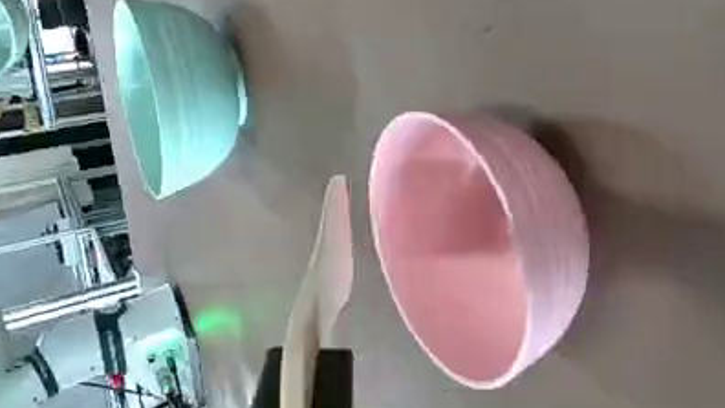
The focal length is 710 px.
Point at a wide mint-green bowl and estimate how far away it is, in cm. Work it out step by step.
Position in the image: (182, 85)
Opposite edges: (162, 2), (203, 179)
Apparent span = sqrt((203 - 162)**2 + (179 - 2)**2) = 182 px
True span ~ 16.7 cm
Depth = focal length * true span / apparent span = 710 * 16.7 / 182 = 65.1 cm
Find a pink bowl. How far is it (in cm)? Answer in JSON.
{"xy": [480, 227], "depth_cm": 34.4}
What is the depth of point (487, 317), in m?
0.324
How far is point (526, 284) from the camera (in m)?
0.248
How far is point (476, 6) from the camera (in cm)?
33.8
